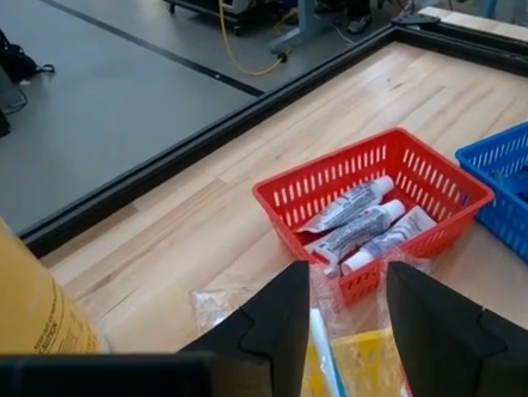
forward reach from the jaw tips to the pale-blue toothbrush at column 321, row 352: 6cm.
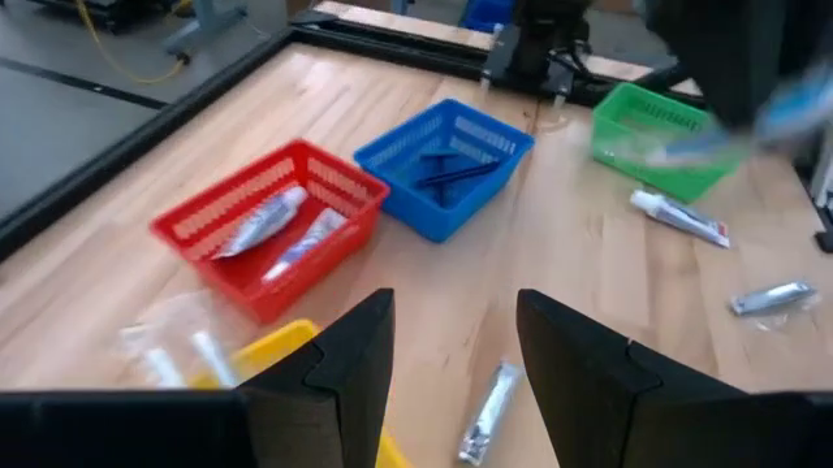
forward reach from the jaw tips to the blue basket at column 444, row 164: 36cm.
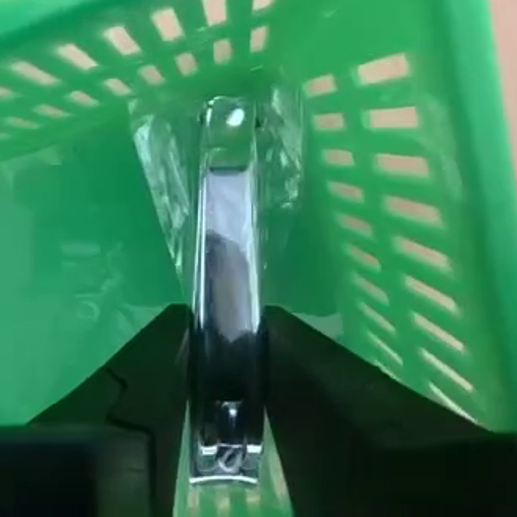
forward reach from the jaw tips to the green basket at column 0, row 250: 2cm.
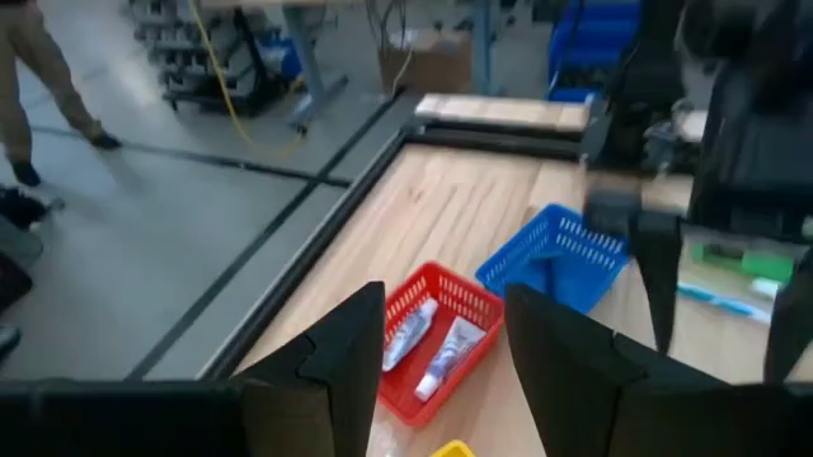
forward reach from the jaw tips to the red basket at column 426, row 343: 28cm.
